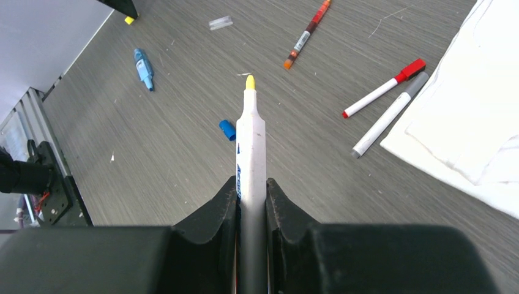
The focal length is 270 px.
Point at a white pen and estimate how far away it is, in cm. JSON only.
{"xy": [418, 82], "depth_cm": 29.6}
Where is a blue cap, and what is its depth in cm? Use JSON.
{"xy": [226, 125], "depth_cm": 38.4}
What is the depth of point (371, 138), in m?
0.30
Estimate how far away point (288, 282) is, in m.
0.06
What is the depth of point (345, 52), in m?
0.35
